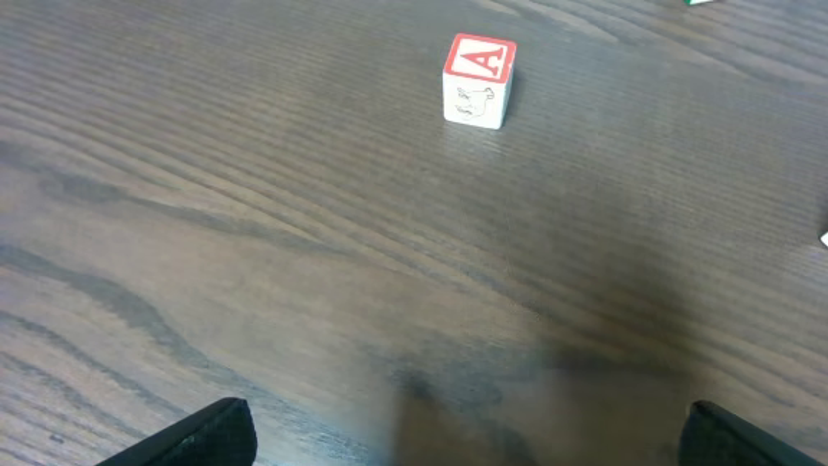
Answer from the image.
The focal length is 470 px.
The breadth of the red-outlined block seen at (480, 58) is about 0.03 meters.
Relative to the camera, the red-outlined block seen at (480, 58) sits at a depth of 0.22 meters.
